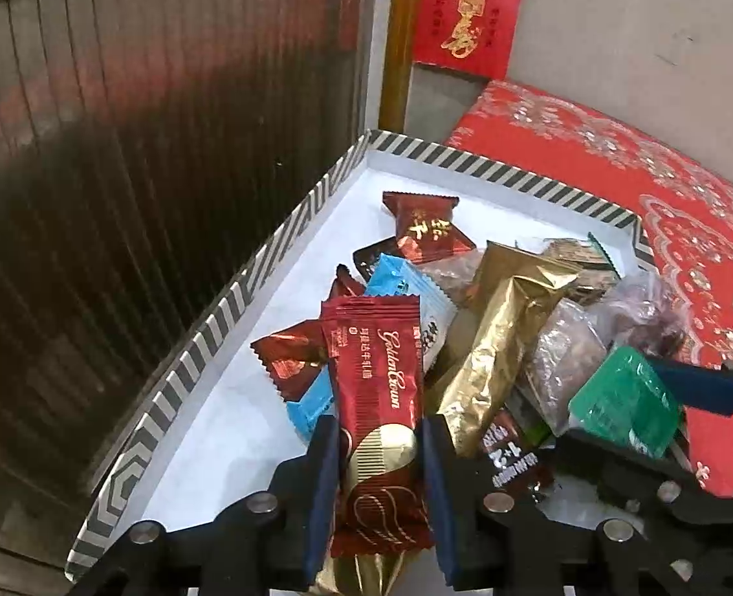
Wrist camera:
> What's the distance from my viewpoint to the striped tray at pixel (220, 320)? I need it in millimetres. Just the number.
164
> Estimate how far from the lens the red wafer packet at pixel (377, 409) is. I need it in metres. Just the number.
0.118
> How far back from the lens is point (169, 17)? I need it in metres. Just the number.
0.237
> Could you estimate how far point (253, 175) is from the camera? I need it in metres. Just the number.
0.458
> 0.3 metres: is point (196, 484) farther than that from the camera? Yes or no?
No.
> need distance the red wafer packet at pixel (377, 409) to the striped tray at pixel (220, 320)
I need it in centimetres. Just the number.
8.4
